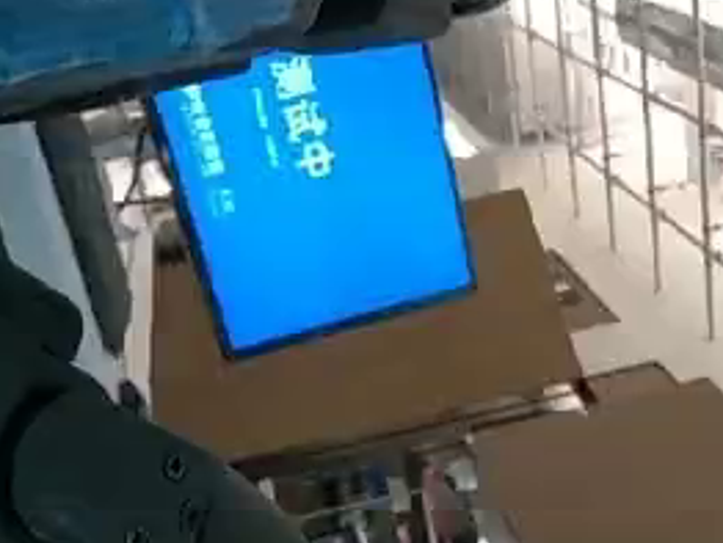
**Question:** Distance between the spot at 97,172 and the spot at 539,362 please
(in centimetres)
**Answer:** 293 cm

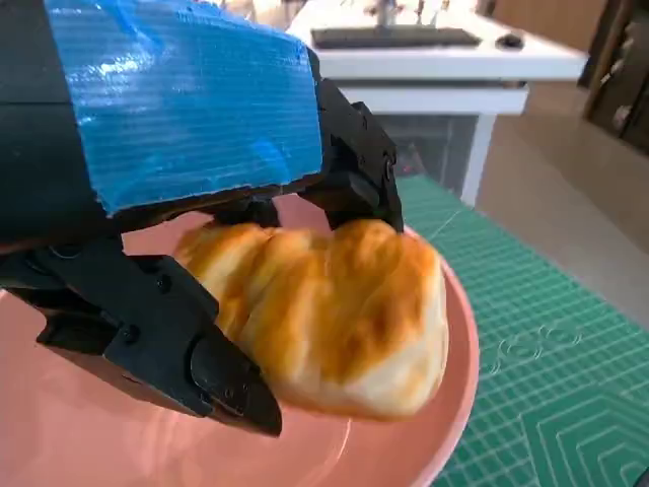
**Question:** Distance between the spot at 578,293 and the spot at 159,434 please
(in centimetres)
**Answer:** 31 cm

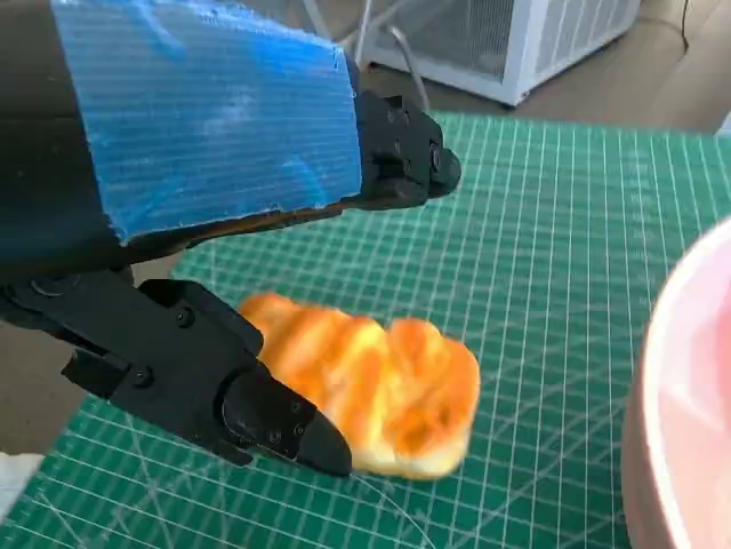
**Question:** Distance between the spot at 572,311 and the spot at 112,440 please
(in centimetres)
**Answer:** 23 cm

